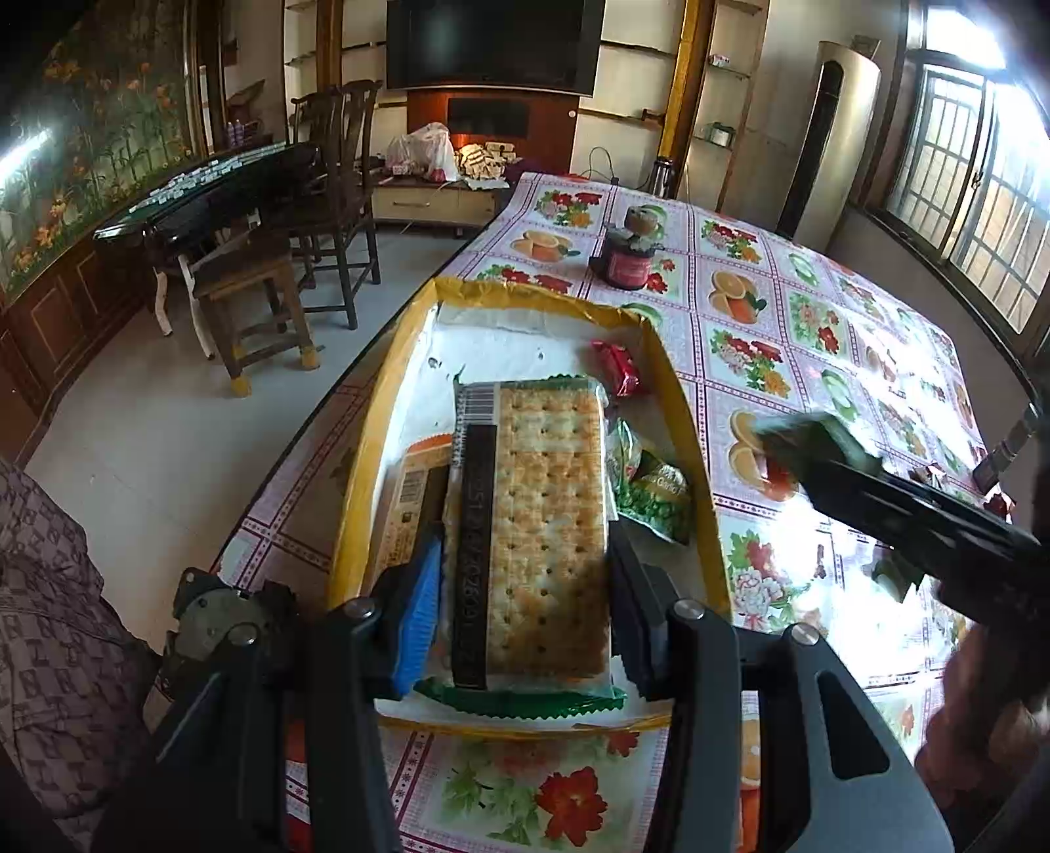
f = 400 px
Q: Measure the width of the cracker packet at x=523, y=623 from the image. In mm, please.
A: 44 millimeters
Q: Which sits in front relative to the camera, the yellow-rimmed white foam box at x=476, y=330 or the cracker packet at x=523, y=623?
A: the cracker packet
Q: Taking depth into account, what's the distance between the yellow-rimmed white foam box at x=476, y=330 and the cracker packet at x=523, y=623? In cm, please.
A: 26.7 centimeters
